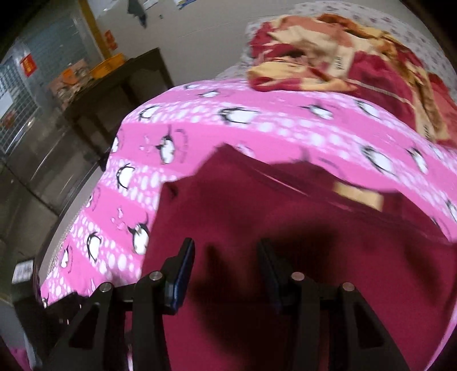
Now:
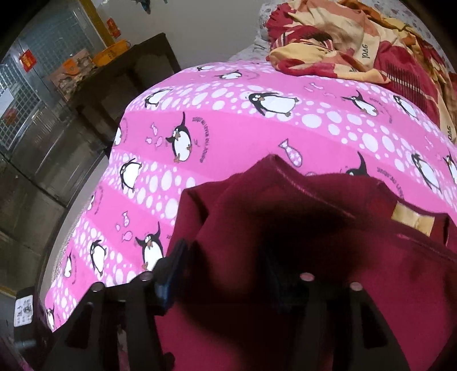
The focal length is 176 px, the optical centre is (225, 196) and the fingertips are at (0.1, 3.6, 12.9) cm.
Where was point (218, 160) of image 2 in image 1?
[193, 161]
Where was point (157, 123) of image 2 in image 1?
[149, 134]
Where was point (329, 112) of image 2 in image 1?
[284, 119]
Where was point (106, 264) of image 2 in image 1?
[100, 252]
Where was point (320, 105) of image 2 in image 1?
[278, 114]
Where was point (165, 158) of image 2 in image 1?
[154, 162]
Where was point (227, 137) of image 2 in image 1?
[200, 143]
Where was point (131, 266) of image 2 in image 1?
[122, 250]
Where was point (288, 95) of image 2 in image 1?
[252, 108]
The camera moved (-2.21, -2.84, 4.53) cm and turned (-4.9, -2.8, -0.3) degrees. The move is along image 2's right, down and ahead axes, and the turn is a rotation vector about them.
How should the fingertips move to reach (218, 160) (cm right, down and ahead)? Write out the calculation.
Match in image 1: (193, 161)
Lens distortion: small
Corrected for the turn = (193, 161) rotated by (4.9, 2.8, 0.3) degrees = (201, 145)
Parallax in x = 201 − 218 = -17 px
Pixels from centre = 201 − 225 = -24 px
Depth = (focal length × move right − pixels from centre × move ahead) / parallax = (176 × (-2.21) − (-24) × 4.53) / (-17) = (-388.96 − (-108.72)) / (-17) = -280.24 / (-17) = 16.5 cm
Right of the camera = (x − centre x) × depth / focal length = (218 − 225) × 16.5 / 176 = -0.7 cm
Down from the camera = (y − centre y) × depth / focal length = (160 − 196) × 16.5 / 176 = -3.4 cm
From the fingertips = (right, down, depth) − fingertips = (-0.7, -3.4, 16.5) − (0.1, 3.6, 12.9) = (-0.8, -7.0, 3.6) cm
Would the fingertips close on that exact spot? no
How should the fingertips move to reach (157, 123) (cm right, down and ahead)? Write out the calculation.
Match in image 1: (149, 134)
Lens distortion: too large to triangulate
Depth ≈ 22.2 cm
Right of the camera ≈ -9.7 cm
Down from the camera ≈ -10.4 cm
From the fingertips = (right, down, depth) − fingertips = (-9.7, -10.4, 22.2) − (0.1, 3.6, 12.9) = (-9.8, -14.0, 9.3) cm
Would the fingertips close on that exact spot? no
